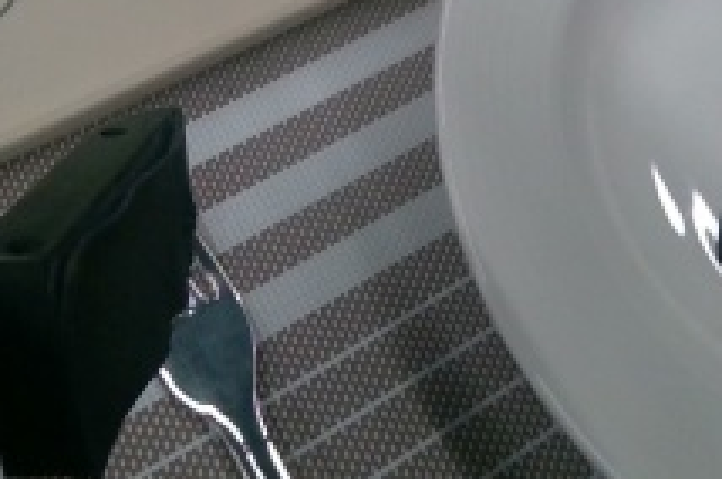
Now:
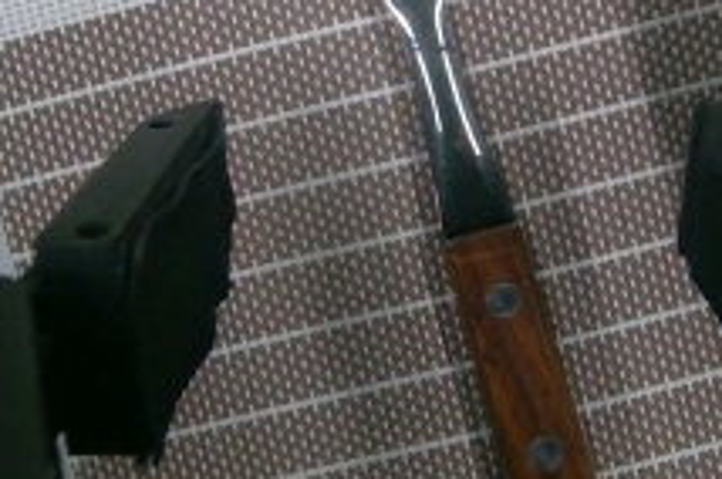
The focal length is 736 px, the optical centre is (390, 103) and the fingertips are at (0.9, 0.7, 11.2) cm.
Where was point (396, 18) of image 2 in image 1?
[225, 427]
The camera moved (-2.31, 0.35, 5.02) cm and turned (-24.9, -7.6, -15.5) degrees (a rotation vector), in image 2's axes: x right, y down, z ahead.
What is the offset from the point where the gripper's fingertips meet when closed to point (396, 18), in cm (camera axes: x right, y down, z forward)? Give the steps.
In image 1: (225, 427)
Lens distortion: small
Corrected for the turn = (225, 427) rotated by (24.9, 7.6, 15.5) degrees = (302, 51)
Parallax in x = 302 - 396 = -94 px
Pixels from centre = 302 - 390 = -88 px
Depth = (focal length * move right - pixels from centre * move ahead) / parallax = (736 * (-2.31) - (-88) * 5.02) / (-94) = (-1700.16 - (-441.76)) / (-94) = -1258.4 / (-94) = 13.4 cm
Right of the camera = (x - centre x) * depth / focal length = (396 - 390) * 13.4 / 736 = 0.1 cm
Down from the camera = (y - centre y) * depth / focal length = (18 - 103) * 13.4 / 736 = -1.5 cm
From the fingertips = (right, down, depth) - fingertips = (0.1, -1.5, 13.4) - (0.9, 0.7, 11.2) = (-0.8, -2.2, 2.2) cm
Between the fingers? no
